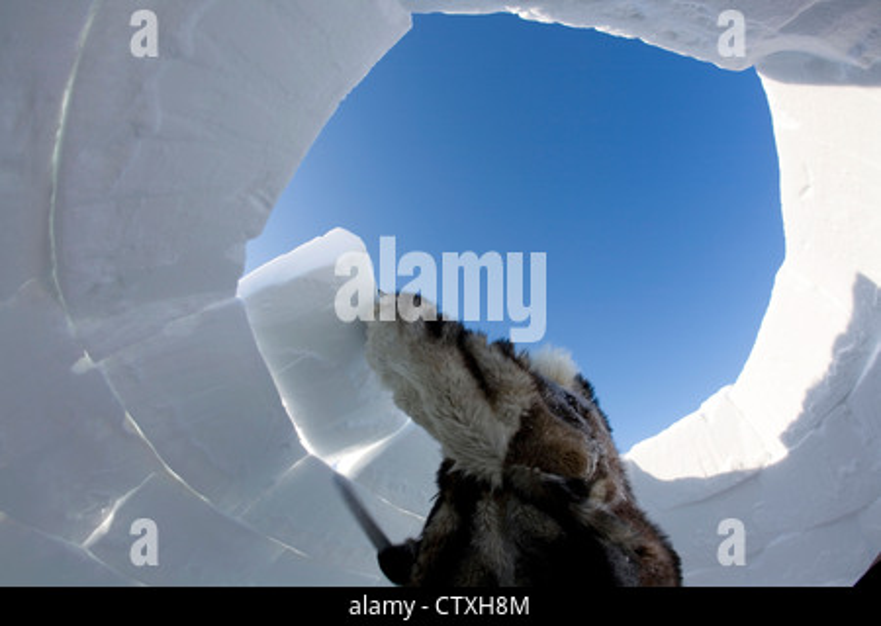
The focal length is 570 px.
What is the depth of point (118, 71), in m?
1.02
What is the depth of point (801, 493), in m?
1.98
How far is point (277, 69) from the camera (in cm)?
116.6
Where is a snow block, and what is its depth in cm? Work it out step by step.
Pixel: (318, 349)
Edge pixels: (286, 255), (353, 450)
Apparent span = √((353 - 286)² + (450 - 255)²) = 206 px
True span ≈ 55.1 cm
Distance = focal length × true span / apparent span = 570 × 55.1 / 206 = 152.5 cm
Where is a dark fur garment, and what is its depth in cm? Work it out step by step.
Pixel: (513, 464)
Edge pixels: (384, 296), (611, 581)
Apparent span = √((611 - 384)² + (581 - 296)²) = 364 px
True span ≈ 65.3 cm
Distance = focal length × true span / apparent span = 570 × 65.3 / 364 = 102.3 cm
